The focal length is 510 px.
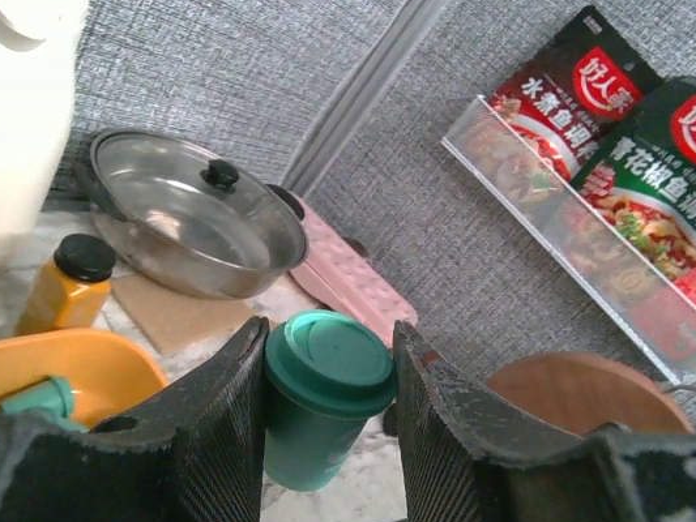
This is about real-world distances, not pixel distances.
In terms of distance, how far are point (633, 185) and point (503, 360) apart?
303 millimetres

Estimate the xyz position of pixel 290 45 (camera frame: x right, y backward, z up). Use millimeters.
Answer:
(-79, -702, 296)

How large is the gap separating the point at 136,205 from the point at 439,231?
0.438 metres

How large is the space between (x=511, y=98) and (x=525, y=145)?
0.069 m

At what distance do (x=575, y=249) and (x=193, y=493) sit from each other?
26.55 inches

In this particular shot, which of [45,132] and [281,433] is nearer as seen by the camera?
[281,433]

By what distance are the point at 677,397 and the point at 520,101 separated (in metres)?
0.432

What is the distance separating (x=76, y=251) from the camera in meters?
0.379

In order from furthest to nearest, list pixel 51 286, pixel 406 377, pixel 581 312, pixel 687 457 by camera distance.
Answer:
pixel 581 312 > pixel 51 286 > pixel 406 377 > pixel 687 457

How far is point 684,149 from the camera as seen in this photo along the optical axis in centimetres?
57.8

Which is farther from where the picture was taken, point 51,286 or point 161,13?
point 161,13

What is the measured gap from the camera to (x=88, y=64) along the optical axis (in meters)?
0.541

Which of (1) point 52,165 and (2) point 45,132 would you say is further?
(1) point 52,165

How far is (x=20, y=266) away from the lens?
46.9 centimetres

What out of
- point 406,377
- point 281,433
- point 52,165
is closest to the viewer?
point 406,377

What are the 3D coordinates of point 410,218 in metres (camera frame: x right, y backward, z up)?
(0.100, -0.819, 0.067)

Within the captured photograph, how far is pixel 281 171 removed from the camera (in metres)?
0.901

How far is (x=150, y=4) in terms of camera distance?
538 mm

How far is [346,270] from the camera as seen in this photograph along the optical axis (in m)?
0.735

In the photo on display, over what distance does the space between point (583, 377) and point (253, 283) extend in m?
0.367

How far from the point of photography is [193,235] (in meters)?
0.658

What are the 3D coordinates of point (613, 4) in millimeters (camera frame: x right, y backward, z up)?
(331, -643, 321)

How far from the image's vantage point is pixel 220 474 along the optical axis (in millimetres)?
79
